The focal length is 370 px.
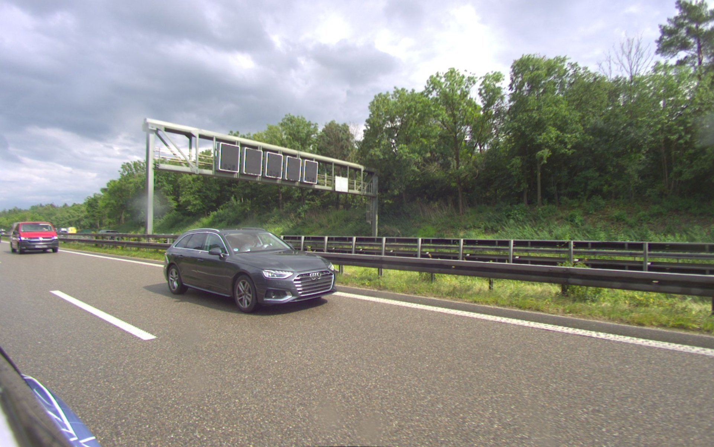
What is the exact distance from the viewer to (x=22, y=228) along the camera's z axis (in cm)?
2451

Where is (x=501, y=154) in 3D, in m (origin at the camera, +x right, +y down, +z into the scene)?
(14.30, -6.35, 35.48)

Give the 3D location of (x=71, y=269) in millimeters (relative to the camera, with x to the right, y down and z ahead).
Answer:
(-10453, 1716, 13877)

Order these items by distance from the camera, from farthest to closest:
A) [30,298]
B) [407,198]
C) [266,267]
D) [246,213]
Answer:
[246,213]
[407,198]
[30,298]
[266,267]

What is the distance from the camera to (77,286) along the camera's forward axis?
9.73 meters

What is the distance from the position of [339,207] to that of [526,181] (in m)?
27.9

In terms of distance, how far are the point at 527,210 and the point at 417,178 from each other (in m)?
11.9

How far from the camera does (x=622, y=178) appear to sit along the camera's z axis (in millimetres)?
31861

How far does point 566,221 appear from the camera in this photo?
30.0 m

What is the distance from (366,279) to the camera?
9.26 metres

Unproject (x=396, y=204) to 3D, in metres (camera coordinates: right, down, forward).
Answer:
(5.39, -2.03, 43.90)

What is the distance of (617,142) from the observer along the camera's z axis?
30375mm

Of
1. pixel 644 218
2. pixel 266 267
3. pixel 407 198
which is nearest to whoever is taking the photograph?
pixel 266 267

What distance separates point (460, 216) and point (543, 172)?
8817mm

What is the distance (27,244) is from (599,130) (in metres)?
42.6

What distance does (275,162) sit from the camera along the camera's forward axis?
2841 centimetres

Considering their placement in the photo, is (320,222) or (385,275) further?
(320,222)

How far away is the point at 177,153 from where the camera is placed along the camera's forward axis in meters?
23.5

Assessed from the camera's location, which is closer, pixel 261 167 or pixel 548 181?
pixel 261 167

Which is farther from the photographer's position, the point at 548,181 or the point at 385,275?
the point at 548,181

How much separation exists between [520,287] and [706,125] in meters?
29.4

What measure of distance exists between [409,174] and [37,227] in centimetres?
3252

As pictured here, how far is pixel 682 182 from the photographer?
1120 inches
